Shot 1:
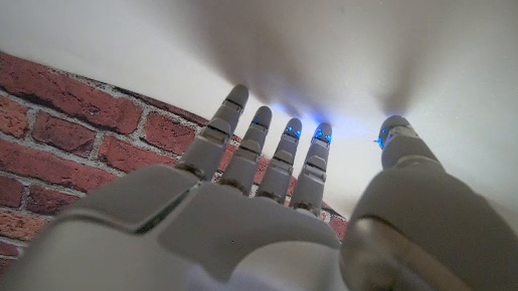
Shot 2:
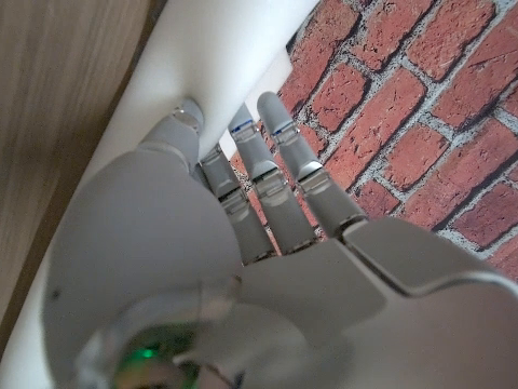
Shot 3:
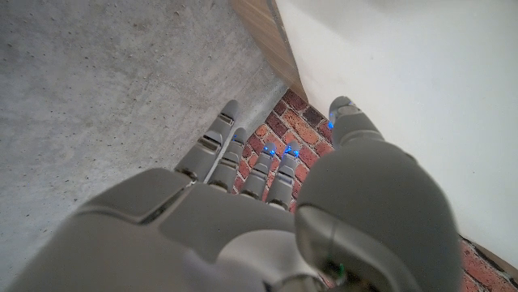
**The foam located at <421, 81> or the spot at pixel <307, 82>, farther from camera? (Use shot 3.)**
The spot at pixel <307, 82>.

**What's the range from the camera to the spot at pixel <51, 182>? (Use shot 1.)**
18.0 in.

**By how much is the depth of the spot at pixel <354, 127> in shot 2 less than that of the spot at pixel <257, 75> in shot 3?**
15.2 in.

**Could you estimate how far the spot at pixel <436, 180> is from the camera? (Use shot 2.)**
15.3 in.

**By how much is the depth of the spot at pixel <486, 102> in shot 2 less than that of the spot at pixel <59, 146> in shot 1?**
2.7 in.

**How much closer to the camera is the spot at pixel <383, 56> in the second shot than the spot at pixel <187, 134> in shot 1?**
2.6 in.

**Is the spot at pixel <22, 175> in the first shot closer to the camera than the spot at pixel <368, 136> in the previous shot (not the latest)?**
No.

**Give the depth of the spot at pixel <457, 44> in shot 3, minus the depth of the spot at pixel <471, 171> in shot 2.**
-9.9 in.

